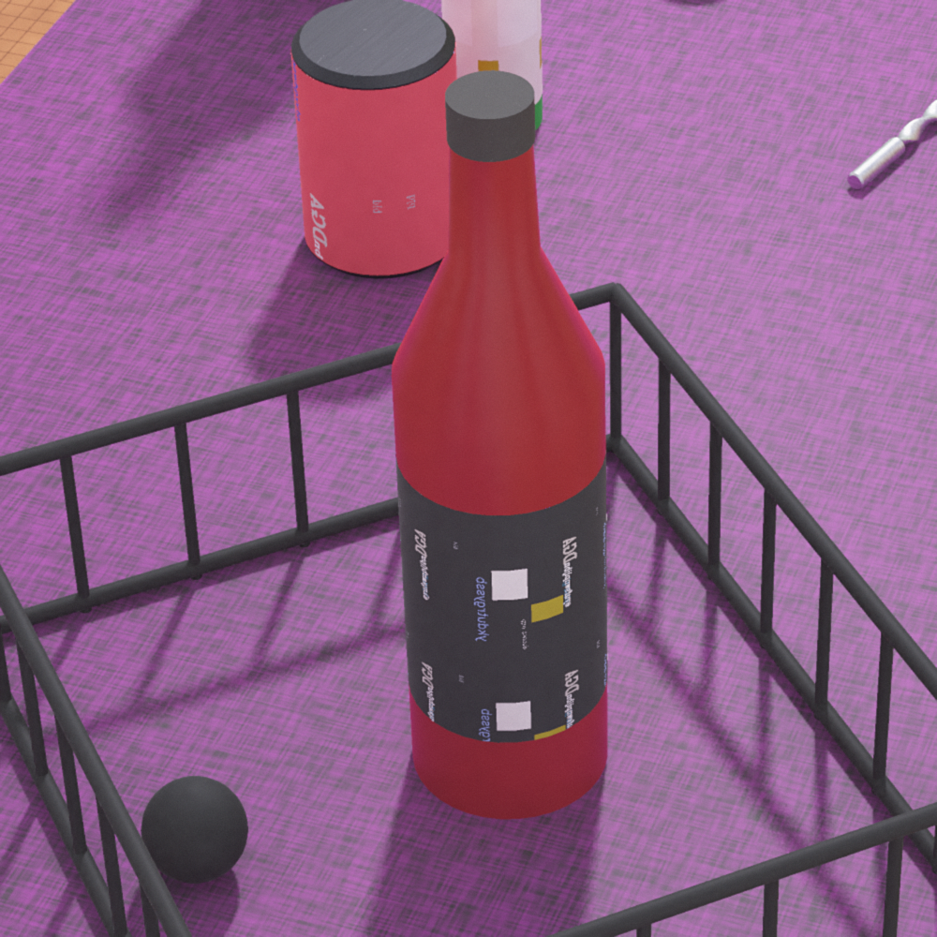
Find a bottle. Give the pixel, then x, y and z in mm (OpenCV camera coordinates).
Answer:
(501, 489), at (12, 7, 1201)

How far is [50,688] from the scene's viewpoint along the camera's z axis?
48.70 inches

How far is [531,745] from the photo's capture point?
127.9 cm

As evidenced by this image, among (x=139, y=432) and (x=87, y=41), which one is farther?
(x=87, y=41)

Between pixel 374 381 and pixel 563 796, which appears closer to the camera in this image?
pixel 563 796

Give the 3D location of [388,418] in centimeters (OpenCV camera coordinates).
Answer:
(-3.5, -2.2, 149.7)

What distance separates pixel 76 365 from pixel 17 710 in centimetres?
23.5

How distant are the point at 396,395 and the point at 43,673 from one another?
0.548ft

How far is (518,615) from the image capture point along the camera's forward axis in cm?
123.8

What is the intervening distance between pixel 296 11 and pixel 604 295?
1.348ft

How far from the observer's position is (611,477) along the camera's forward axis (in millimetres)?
1461

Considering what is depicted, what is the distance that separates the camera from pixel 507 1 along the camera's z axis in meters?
1.614

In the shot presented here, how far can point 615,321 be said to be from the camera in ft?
4.688

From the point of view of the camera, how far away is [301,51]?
5.014ft

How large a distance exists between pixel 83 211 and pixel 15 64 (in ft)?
5.078

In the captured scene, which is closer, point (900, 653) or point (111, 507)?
point (900, 653)

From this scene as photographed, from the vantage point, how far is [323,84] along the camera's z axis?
1.516 metres

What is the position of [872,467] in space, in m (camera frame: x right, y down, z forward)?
(0.172, -0.001, 1.461)
